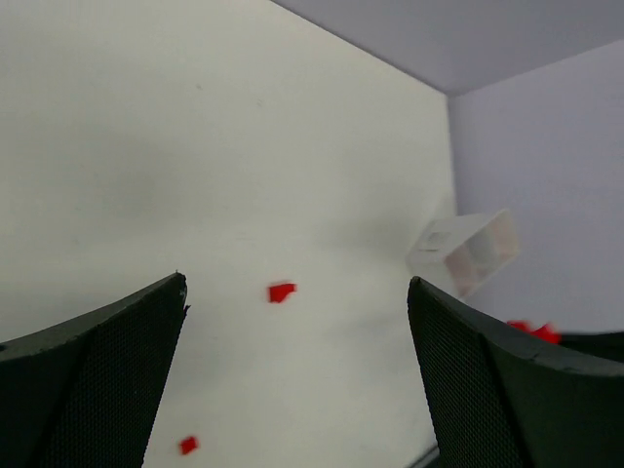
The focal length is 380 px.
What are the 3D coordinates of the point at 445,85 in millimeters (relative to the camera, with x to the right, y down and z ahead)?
(282, -317, 794)

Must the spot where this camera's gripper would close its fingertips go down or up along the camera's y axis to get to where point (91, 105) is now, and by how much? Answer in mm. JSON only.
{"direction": "up", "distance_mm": 133}

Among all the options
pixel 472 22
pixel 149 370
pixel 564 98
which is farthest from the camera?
pixel 564 98

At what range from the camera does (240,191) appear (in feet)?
1.429

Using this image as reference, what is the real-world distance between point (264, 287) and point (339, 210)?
0.173 metres

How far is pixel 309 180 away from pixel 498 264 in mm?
391

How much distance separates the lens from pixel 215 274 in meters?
0.406

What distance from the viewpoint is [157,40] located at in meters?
0.380

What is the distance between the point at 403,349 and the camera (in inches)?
25.36

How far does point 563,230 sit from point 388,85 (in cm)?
43.3

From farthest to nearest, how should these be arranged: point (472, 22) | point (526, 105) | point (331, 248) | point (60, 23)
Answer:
1. point (526, 105)
2. point (472, 22)
3. point (331, 248)
4. point (60, 23)

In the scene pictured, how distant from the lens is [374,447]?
1.878ft

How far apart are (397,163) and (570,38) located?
0.357 metres

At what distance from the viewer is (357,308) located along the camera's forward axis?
567 millimetres

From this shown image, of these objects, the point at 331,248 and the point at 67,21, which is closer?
the point at 67,21

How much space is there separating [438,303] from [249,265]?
340 millimetres

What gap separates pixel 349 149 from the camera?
0.582 metres

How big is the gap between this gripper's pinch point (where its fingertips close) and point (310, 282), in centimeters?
35.6

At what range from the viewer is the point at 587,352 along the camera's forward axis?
0.869 feet

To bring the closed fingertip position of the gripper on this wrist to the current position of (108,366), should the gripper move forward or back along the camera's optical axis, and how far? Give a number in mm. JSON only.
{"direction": "back", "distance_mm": 58}

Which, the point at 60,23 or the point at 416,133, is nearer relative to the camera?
the point at 60,23

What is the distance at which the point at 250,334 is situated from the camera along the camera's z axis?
0.431m

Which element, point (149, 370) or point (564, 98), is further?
point (564, 98)

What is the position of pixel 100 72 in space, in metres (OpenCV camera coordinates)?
(-0.189, -0.148, 0.340)

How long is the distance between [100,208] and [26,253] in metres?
0.066

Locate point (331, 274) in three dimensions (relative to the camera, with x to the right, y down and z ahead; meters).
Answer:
(0.028, 0.053, 0.531)

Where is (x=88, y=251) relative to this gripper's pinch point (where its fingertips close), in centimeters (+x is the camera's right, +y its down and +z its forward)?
(-18.3, -0.5, 17.3)
